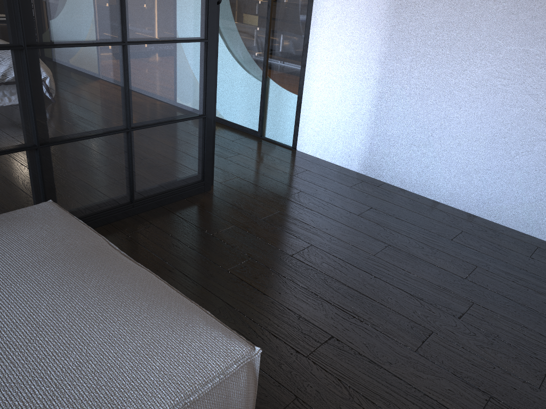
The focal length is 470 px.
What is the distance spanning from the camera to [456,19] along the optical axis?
2.48 m

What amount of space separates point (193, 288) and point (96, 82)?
3.09 ft

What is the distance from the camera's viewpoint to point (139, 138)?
7.30 feet

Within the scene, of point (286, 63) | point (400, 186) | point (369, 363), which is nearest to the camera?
point (369, 363)

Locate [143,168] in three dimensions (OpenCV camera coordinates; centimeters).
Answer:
(-63, -19, 230)

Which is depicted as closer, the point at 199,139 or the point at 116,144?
the point at 116,144

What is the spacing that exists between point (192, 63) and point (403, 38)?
4.04 feet

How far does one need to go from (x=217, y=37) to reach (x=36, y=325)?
70.5 inches

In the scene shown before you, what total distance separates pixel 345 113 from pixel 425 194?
74cm

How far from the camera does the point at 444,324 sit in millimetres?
1790

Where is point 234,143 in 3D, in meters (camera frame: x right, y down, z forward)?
(-0.28, -0.47, 3.47)

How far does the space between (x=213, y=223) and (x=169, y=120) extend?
0.55m

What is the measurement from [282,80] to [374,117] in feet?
2.62

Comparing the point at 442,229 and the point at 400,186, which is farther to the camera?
the point at 400,186

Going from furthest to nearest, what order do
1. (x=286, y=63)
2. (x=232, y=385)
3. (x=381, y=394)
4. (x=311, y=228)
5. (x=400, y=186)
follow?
(x=286, y=63) > (x=400, y=186) > (x=311, y=228) > (x=381, y=394) > (x=232, y=385)

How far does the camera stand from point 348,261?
6.99 ft

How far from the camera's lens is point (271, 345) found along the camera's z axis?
5.27ft

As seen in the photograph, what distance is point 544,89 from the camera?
2302 millimetres

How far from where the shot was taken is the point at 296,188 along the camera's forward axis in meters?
2.82

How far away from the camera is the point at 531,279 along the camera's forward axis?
2.13 m

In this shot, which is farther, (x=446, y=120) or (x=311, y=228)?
(x=446, y=120)

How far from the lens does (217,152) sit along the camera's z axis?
327 cm

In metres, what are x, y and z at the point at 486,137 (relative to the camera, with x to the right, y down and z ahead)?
(1.15, -0.38, 2.54)
